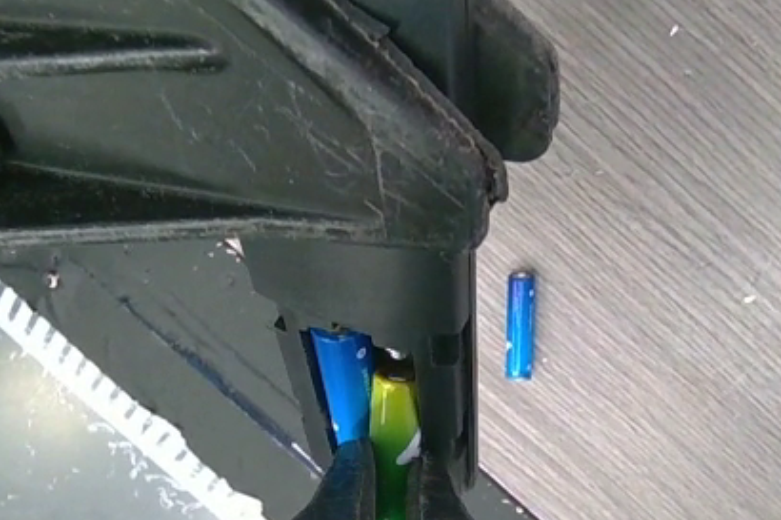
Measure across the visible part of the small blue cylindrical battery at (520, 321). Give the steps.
True size: about 4.3 cm
Edges: (520, 269), (520, 380)
Size in the image = 380 - 269 = 111 px
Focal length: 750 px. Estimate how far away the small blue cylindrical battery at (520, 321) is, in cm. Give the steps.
Distance from the camera = focal length * true size / size in the image = 750 * 4.3 / 111 = 29.1 cm
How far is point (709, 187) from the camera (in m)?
0.251
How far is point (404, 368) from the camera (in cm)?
13.4
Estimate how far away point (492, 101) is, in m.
0.097
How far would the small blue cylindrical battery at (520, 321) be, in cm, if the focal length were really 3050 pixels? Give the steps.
Distance from the camera = focal length * true size / size in the image = 3050 * 4.3 / 111 = 118.2 cm
